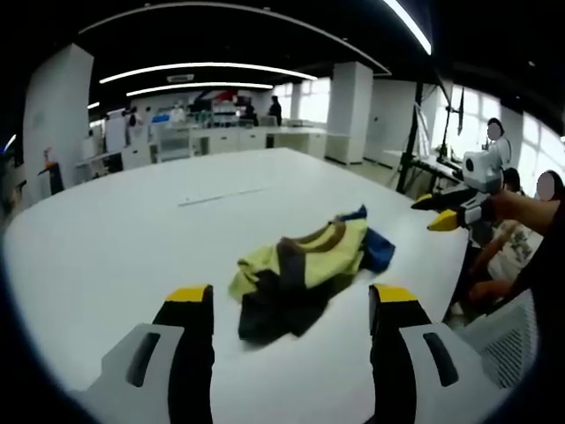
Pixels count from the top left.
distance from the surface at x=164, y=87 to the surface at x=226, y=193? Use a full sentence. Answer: Taking depth into account, the surface at x=164, y=87 and the surface at x=226, y=193 are 620.3 centimeters apart.
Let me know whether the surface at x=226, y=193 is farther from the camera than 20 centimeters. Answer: Yes.
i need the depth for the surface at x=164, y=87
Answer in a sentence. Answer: The distance between the camera and the surface at x=164, y=87 comes out to 390.7 centimeters.
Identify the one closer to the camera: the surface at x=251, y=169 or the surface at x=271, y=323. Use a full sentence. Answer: Between the surface at x=251, y=169 and the surface at x=271, y=323, the one that comes first in depth is the surface at x=271, y=323.
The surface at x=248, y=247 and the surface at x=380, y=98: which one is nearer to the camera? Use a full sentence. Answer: Between the surface at x=248, y=247 and the surface at x=380, y=98, the one closer to the camera is the surface at x=248, y=247.
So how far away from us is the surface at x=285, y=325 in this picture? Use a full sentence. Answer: From where the picture was taken, the surface at x=285, y=325 is about 20.0 centimeters away.
